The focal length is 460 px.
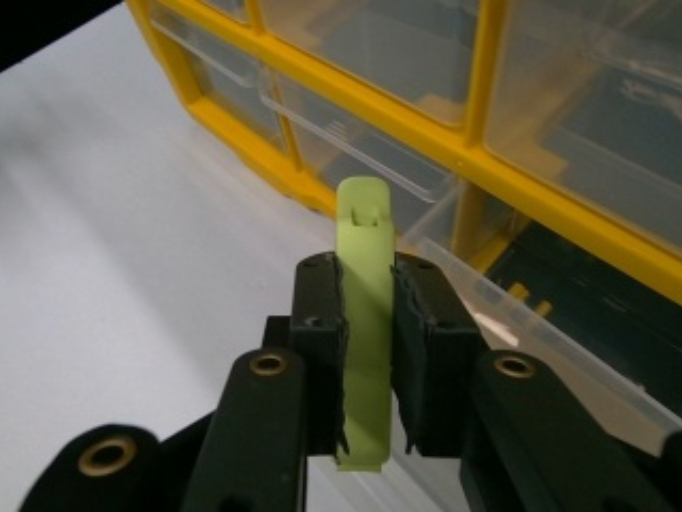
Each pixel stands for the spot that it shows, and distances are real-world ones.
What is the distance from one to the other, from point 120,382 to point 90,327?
4.8 centimetres

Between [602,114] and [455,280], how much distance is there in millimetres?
71

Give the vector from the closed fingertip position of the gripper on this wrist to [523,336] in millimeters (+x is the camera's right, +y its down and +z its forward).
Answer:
(59, 21, 49)

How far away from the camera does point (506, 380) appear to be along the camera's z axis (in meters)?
0.065

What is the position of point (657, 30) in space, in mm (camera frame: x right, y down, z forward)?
(67, -48, 101)

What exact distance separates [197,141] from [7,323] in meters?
0.187

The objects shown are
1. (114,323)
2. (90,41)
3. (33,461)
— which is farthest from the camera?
(90,41)

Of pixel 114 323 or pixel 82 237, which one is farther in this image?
pixel 82 237

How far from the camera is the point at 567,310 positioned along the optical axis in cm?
23.6

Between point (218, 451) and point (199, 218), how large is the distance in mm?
288

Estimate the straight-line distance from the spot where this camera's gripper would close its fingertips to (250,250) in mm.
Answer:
199

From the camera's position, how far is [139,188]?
34.7cm

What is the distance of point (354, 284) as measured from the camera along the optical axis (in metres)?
0.089

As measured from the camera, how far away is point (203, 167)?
349mm

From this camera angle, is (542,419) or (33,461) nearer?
(542,419)

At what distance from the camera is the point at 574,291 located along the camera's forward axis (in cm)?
23.9

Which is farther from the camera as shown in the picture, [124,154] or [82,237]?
[124,154]

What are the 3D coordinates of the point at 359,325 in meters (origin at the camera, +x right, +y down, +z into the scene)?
(0.003, 0.013, 0.089)

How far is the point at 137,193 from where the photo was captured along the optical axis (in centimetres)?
34.4

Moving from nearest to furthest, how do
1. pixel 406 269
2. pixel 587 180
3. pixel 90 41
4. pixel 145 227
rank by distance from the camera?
pixel 406 269, pixel 587 180, pixel 145 227, pixel 90 41

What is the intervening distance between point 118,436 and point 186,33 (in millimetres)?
270

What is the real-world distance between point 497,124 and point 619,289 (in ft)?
0.445

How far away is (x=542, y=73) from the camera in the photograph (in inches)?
5.05

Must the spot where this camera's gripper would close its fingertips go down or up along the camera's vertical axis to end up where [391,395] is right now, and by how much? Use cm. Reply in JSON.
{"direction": "down", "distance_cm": 1.9}

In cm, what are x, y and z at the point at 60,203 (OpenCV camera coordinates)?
(-21.9, -4.1, 35.0)

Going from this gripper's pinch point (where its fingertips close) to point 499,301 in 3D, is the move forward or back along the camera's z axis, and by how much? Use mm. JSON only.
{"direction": "forward", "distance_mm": 48}

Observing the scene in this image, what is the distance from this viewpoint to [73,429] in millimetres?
252
